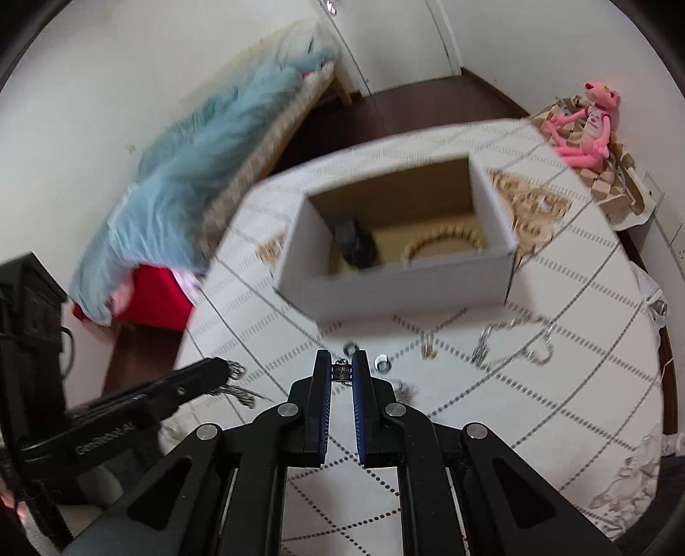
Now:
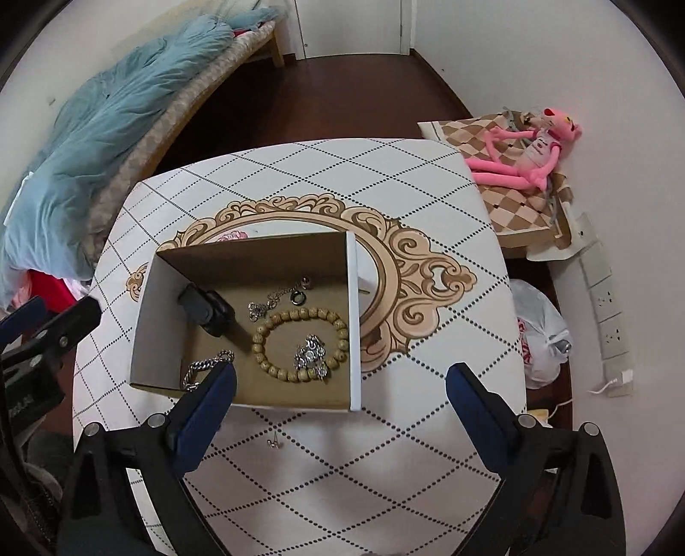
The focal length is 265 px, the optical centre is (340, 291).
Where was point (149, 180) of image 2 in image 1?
[263, 182]
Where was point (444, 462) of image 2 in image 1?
[591, 354]
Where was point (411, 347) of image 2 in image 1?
[538, 251]
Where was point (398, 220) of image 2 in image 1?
[499, 171]
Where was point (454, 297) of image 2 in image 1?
[559, 214]
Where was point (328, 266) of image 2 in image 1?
[454, 198]
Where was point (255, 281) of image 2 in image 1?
[394, 221]
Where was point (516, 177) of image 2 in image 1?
[584, 156]
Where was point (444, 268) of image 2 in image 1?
[545, 197]
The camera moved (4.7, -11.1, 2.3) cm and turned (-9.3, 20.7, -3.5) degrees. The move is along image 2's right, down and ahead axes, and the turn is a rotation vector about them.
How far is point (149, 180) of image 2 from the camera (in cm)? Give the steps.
In image 1: (263, 182)
Lens distortion: too large to triangulate
Estimated depth ≈ 35.0 cm
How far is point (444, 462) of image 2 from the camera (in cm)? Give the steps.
In image 1: (591, 354)
Lens distortion: too large to triangulate
Estimated depth ≈ 17.4 cm
